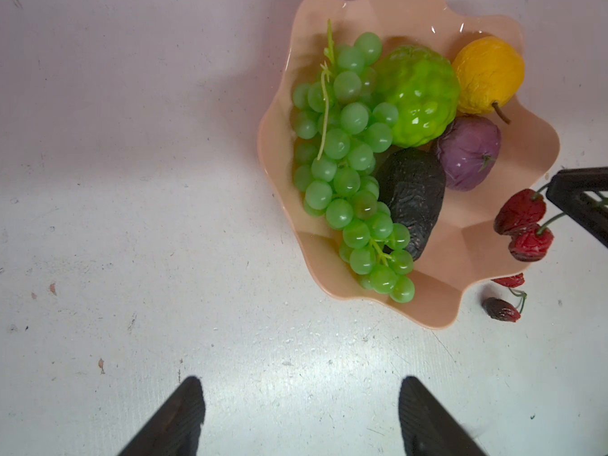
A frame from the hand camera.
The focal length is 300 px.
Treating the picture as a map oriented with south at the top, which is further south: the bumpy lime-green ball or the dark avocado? the bumpy lime-green ball
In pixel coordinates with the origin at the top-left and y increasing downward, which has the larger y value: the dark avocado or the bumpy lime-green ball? the dark avocado
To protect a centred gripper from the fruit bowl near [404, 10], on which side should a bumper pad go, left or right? right
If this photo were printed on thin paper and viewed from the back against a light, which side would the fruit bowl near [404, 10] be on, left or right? left
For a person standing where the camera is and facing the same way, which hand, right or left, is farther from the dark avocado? left
